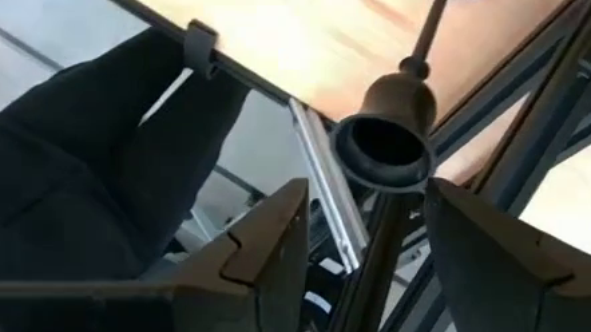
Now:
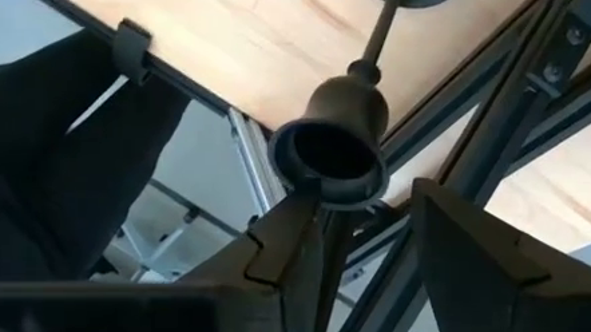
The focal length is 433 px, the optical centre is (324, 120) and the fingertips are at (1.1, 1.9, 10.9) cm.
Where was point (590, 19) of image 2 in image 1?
out of view
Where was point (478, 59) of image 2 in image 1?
[531, 45]
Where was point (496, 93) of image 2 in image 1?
[547, 80]
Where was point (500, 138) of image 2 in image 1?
[550, 127]
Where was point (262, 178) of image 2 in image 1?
[323, 165]
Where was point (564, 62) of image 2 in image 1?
out of view
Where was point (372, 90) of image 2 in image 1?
[421, 85]
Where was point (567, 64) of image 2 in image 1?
out of view
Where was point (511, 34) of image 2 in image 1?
[565, 19]
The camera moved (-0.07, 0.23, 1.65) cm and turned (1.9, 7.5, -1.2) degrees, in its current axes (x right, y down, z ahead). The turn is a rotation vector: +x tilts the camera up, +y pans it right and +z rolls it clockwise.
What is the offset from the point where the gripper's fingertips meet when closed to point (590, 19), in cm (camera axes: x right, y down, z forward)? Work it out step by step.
Match in image 1: out of view, so can't triangulate
Depth by eye ≈ 18.1 cm
Right of the camera ≈ 11.3 cm
Down from the camera ≈ -4.3 cm
Offset = (right, down, depth) - fingertips = (11.3, -4.3, 18.1) - (1.1, 1.9, 10.9) = (10.2, -6.2, 7.2) cm
Between the fingers? no
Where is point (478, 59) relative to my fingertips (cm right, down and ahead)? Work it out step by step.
Match in image 1: (531, 45)
Lens distortion: small, but the parallax is too slight for a reliable depth
Depth by eye ≈ 24.7 cm
Right of the camera = (x - centre x) · depth / focal length = (478 - 324) · 24.7 / 433 = 8.8 cm
Down from the camera = (y - centre y) · depth / focal length = (59 - 120) · 24.7 / 433 = -3.5 cm
Offset = (right, down, depth) - fingertips = (8.8, -3.5, 24.7) - (1.1, 1.9, 10.9) = (7.7, -5.4, 13.8) cm
Between the fingers? no
